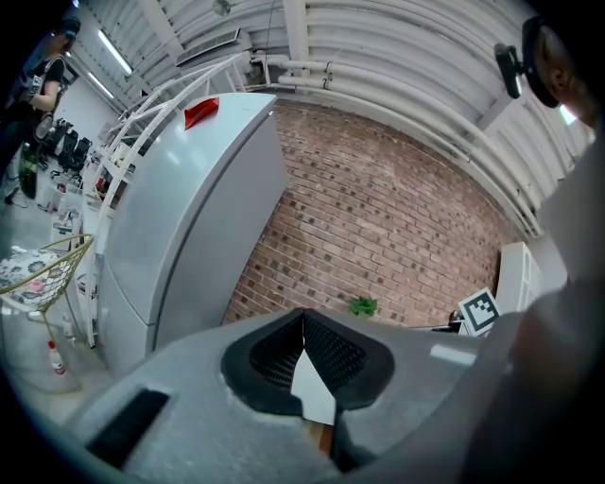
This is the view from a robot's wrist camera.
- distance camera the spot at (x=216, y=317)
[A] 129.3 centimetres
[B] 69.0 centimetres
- [B]
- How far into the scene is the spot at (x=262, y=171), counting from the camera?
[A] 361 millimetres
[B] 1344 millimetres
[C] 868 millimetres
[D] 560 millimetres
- [D]
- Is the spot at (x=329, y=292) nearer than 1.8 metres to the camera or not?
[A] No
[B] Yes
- [B]
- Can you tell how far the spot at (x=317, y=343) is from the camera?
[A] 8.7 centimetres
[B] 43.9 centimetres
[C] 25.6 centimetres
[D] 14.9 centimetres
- [A]
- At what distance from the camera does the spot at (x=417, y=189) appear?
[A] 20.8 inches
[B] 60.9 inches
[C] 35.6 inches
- [C]
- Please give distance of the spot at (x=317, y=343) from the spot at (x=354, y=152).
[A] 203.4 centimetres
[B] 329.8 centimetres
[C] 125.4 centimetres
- [C]
